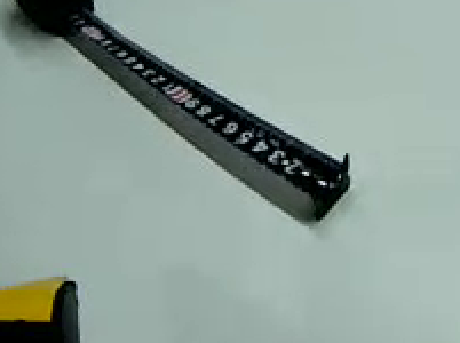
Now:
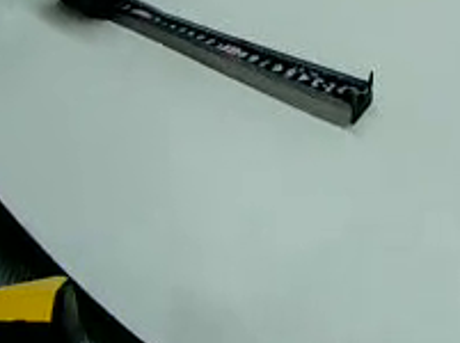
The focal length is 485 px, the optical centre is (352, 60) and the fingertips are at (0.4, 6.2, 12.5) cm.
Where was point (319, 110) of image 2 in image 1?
[276, 196]
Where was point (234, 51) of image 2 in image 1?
[183, 96]
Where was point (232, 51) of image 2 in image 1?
[181, 96]
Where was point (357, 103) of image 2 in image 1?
[323, 194]
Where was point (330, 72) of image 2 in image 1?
[296, 143]
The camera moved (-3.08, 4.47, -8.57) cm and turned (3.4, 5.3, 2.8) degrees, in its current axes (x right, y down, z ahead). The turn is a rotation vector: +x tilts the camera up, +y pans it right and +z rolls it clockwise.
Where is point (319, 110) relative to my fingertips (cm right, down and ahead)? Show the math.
In image 1: (276, 196)
Lens distortion: small
With the camera's turn undone = (276, 196) rotated by (-3.4, -5.3, -2.8) degrees = (235, 235)
Disparity in y = 235 - 110 = 125 px
Pixels from centre = 235 - 60 = 175 px
Depth = (focal length * move down - pixels from centre * move ahead) / disparity = (485 * 4.47 - 175 * (-8.57)) / 125 = (2167.95 - (-1499.75)) / 125 = 3667.7 / 125 = 29.3 cm
Right of the camera = (x - centre x) * depth / focal length = (319 - 352) * 29.3 / 485 = -2.0 cm
Down from the camera = (y - centre y) * depth / focal length = (110 - 60) * 29.3 / 485 = 3.0 cm
From the fingertips = (right, down, depth) - fingertips = (-2.0, 3.0, 29.3) - (0.4, 6.2, 12.5) = (-2.4, -3.2, 16.8) cm
Between the fingers? no
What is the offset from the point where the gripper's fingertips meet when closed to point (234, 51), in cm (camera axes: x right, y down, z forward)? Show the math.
In image 1: (183, 96)
Lens distortion: small
With the camera's turn undone = (183, 96) rotated by (-3.4, -5.3, -2.8) degrees = (132, 137)
Disparity in x = 132 - 234 = -102 px
Pixels from centre = 132 - 352 = -220 px
Depth = (focal length * move right - pixels from centre * move ahead) / disparity = (485 * (-3.08) - (-220) * (-8.57)) / (-102) = (-1493.8 - 1885.4) / (-102) = -3379.2 / (-102) = 33.1 cm
Right of the camera = (x - centre x) * depth / focal length = (234 - 352) * 33.1 / 485 = -8.1 cm
Down from the camera = (y - centre y) * depth / focal length = (51 - 60) * 33.1 / 485 = -0.6 cm
From the fingertips = (right, down, depth) - fingertips = (-8.1, -0.6, 33.1) - (0.4, 6.2, 12.5) = (-8.5, -6.8, 20.6) cm
Between the fingers? no
